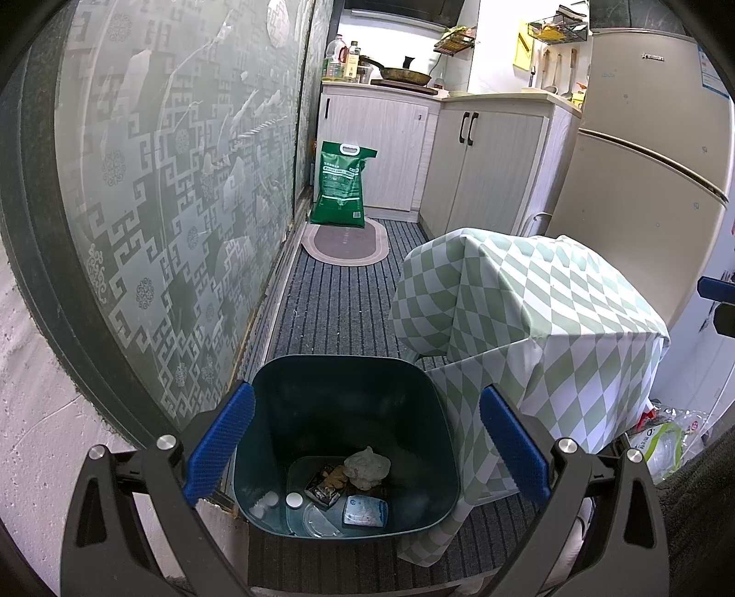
Q1. Locate the striped floor mat and estimate the distance from the camera (centimeters).
A1. (341,302), 88.8cm

Q2. camera to the oval rug distance pls
A2. 120.3cm

